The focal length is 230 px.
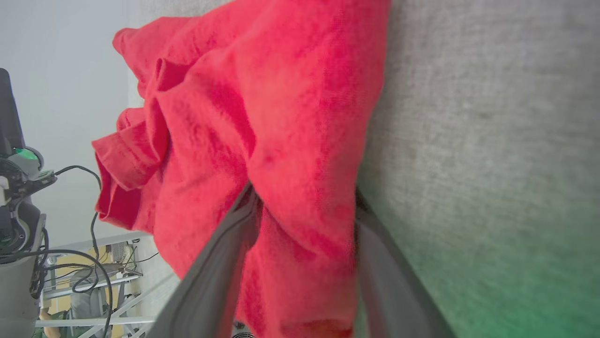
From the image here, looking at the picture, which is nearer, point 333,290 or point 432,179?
point 432,179

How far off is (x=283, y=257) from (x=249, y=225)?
2.1 cm

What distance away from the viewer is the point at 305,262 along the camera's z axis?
8.7cm

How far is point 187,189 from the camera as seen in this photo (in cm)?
13.6

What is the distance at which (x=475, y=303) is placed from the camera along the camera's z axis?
0.061 meters

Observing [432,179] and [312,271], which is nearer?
[432,179]

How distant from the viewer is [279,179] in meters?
0.084

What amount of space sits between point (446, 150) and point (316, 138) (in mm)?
37

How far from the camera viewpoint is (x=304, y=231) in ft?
0.267

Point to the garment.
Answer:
[262, 118]

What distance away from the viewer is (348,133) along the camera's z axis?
0.072 meters

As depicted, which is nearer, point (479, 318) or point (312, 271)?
point (479, 318)

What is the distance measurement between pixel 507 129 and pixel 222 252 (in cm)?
8.1

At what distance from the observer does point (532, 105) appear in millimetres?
45

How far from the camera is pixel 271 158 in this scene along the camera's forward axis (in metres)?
0.087

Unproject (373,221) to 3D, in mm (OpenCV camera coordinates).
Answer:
(26, 19, 76)

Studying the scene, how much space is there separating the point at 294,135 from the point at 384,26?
0.042 metres

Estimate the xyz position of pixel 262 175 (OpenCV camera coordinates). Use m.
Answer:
(-0.014, 0.004, 0.089)
